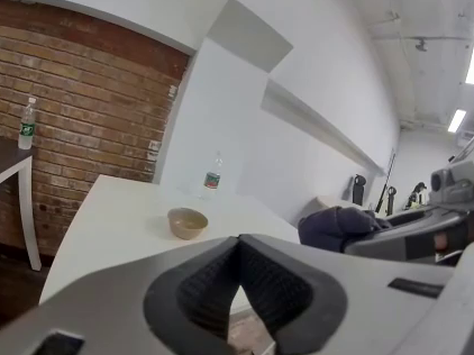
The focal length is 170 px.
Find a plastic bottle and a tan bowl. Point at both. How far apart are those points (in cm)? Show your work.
Plastic bottle: at (212, 178), depth ≈ 69.2 cm
Tan bowl: at (188, 222), depth ≈ 45.7 cm
Offset across the image ≈ 11.4 cm
Depth offset = 69.2 - 45.7 = 23.5 cm
Total distance = sqrt(offset across the image^2 + depth offset^2) = sqrt(11.4^2 + 23.5^2) = 26.1 cm
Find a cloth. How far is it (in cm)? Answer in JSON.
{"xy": [329, 228], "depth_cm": 11.5}
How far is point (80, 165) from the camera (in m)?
0.651
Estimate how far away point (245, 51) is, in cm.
72.8
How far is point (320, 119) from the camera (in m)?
1.329
